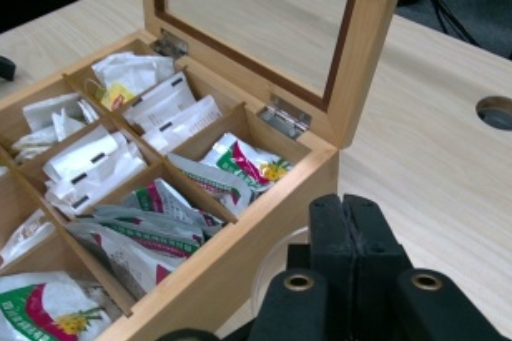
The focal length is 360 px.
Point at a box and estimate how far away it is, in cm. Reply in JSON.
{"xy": [290, 102], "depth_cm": 24.6}
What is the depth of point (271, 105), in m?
0.26
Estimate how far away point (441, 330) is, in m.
0.06
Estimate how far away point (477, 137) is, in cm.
33.6
